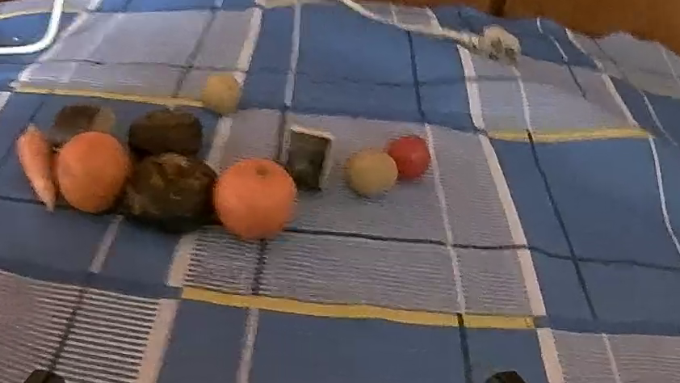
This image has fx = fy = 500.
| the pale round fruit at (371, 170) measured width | 2.7 cm. |
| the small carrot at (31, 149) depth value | 26.4 cm. |
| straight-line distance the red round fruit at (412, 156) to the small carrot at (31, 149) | 21.9 cm. |
